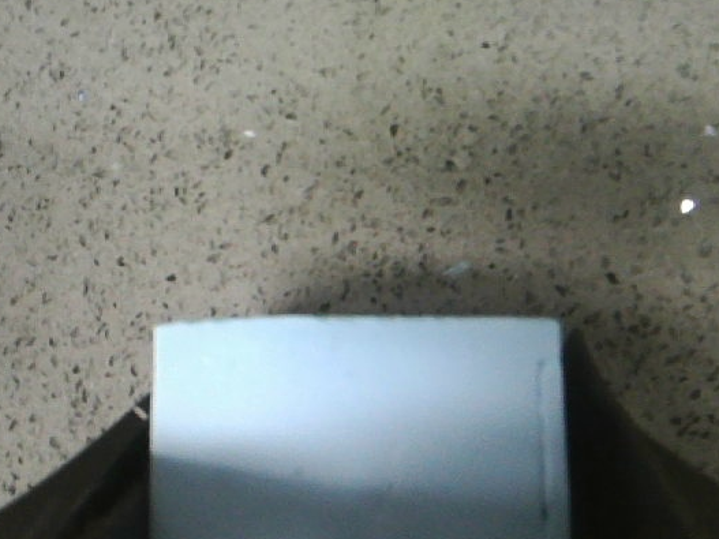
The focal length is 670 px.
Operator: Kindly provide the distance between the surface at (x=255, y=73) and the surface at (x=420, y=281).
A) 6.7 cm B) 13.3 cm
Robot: A)
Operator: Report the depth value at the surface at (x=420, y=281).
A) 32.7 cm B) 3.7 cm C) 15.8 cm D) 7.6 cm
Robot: C)
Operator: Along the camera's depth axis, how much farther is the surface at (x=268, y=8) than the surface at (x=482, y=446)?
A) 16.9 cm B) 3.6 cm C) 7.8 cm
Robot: C)
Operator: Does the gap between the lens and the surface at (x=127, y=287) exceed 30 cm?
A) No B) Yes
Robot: A)
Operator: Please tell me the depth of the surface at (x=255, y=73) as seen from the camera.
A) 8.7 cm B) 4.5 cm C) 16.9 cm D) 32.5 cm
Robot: C)
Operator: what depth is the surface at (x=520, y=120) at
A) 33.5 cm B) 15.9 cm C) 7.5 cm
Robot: B)
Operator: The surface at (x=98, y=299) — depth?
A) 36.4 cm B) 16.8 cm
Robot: B)
